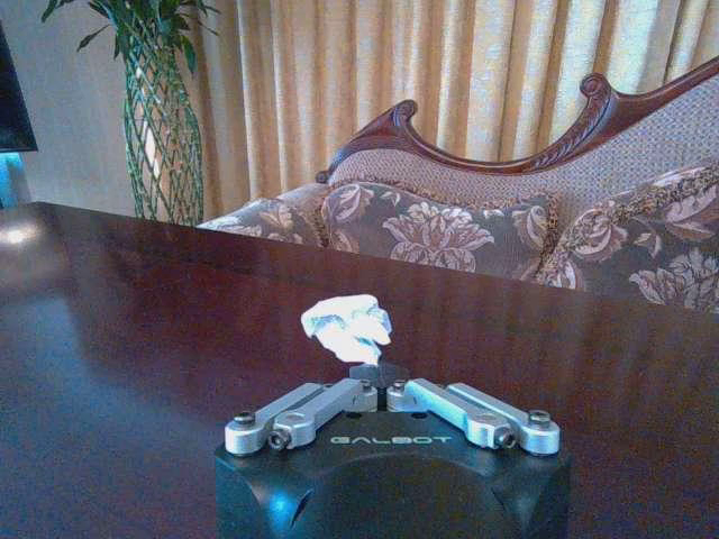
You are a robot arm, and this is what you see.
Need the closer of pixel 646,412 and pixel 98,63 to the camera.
pixel 646,412
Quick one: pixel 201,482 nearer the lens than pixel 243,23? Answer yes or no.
yes
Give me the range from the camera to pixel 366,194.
1.35 m
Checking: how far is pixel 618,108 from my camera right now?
1.24 m
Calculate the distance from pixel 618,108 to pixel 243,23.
1.77 m
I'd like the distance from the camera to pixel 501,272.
1.21 m
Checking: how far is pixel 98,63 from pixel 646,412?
2.84 m
